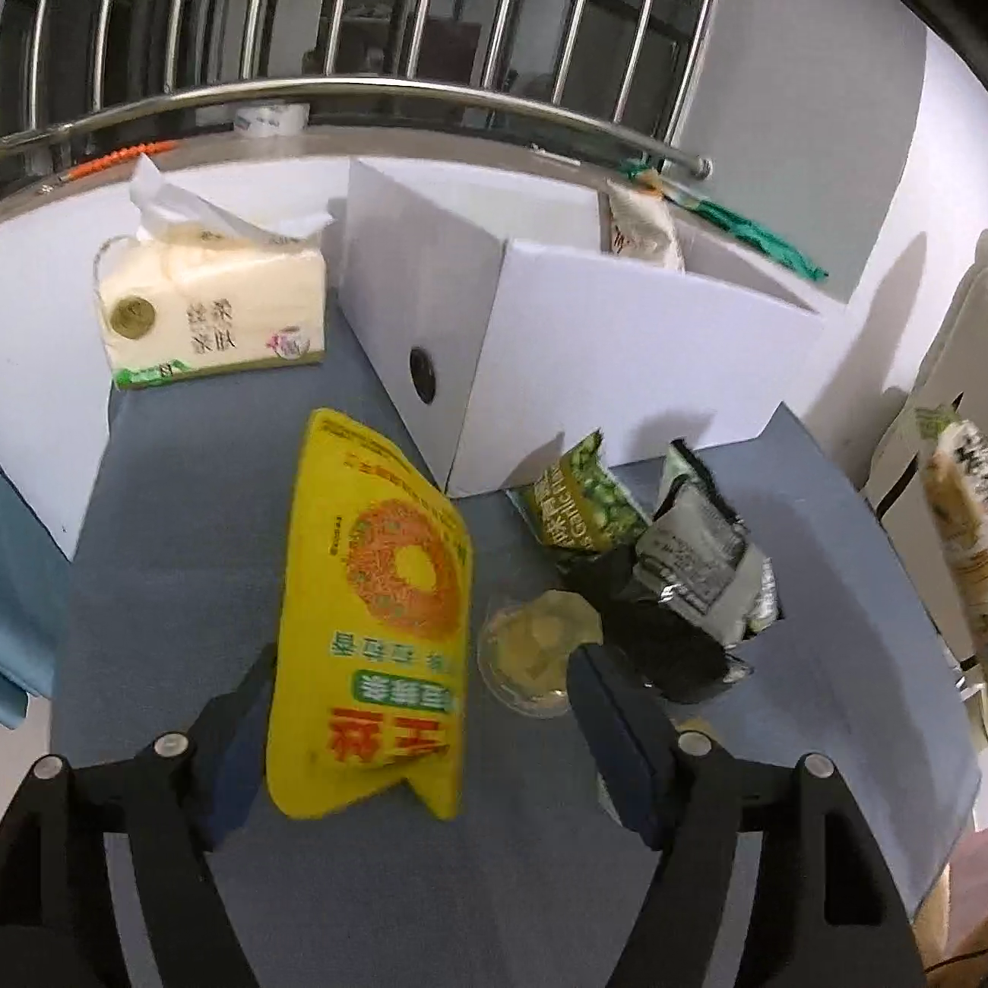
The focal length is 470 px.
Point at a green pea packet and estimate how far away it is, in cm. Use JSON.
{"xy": [585, 501], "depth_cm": 17.9}
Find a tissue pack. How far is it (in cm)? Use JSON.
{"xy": [209, 311], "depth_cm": 21.4}
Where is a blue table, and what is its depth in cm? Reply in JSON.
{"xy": [178, 548], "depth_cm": 17.5}
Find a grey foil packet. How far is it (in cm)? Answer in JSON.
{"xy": [703, 571], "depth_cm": 13.3}
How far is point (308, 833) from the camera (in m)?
0.119
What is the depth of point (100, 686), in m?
0.133
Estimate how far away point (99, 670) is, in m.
0.136
